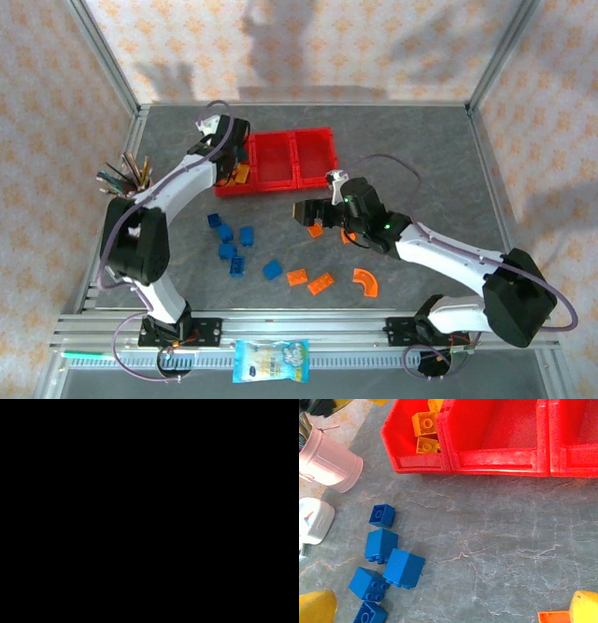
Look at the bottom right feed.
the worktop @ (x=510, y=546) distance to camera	10 inches
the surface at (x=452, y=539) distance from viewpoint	12 inches
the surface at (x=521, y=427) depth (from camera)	12 inches
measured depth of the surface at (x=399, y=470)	14 inches
